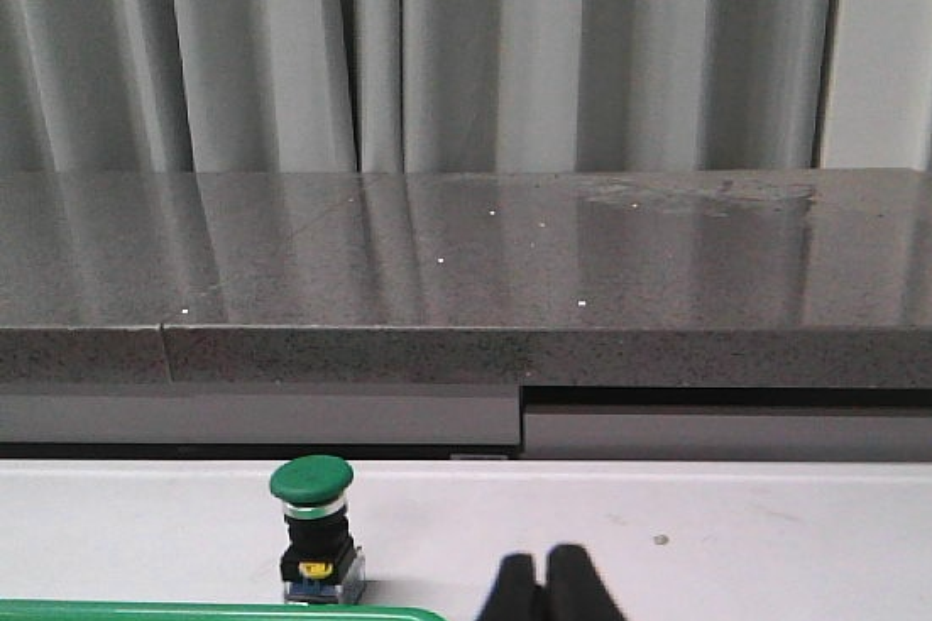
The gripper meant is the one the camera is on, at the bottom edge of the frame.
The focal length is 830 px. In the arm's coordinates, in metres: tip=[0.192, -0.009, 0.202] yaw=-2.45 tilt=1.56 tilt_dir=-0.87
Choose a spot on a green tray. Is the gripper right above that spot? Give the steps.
Green tray: at (205, 620)
Where the gripper would land: below the picture
Offset right in the picture ≈ -0.156 m
Offset up in the picture ≈ 0.212 m
Picture right, in the arm's axes = (cos(yaw), sin(yaw)) = (cos(-2.45), sin(-2.45)) = (-0.770, -0.638)
Picture up, in the arm's axes = (-sin(yaw), cos(yaw)) = (0.638, -0.770)
Move = offset right × picture right + offset up × picture up = -0.156 × (-0.770, -0.638) + 0.212 × (0.638, -0.770) = (0.255, -0.064) m
New position = tip + move = (0.192, -0.009) + (0.255, -0.064) = (0.447, -0.073) m
Distance to move = √(0.255² + (-0.064)²) = 0.263 m
Lined up (within 0.02 m)? 0.263 ≥ 0.02, so no
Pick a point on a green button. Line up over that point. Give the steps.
Green button: at (317, 528)
Where the gripper would land: below the picture
Offset right in the picture ≈ -0.110 m
Offset up in the picture ≈ 0.240 m
Picture right, in the arm's axes = (cos(yaw), sin(yaw)) = (cos(-2.45), sin(-2.45)) = (-0.770, -0.638)
Picture up, in the arm's axes = (-sin(yaw), cos(yaw)) = (0.638, -0.770)
Move = offset right × picture right + offset up × picture up = -0.110 × (-0.770, -0.638) + 0.240 × (0.638, -0.770) = (0.238, -0.115) m
New position = tip + move = (0.192, -0.009) + (0.238, -0.115) = (0.430, -0.124) m
Distance to move = √(0.238² + (-0.115)²) = 0.264 m
Already lined up (within 0.02 m)? 0.264 ≥ 0.02, so no
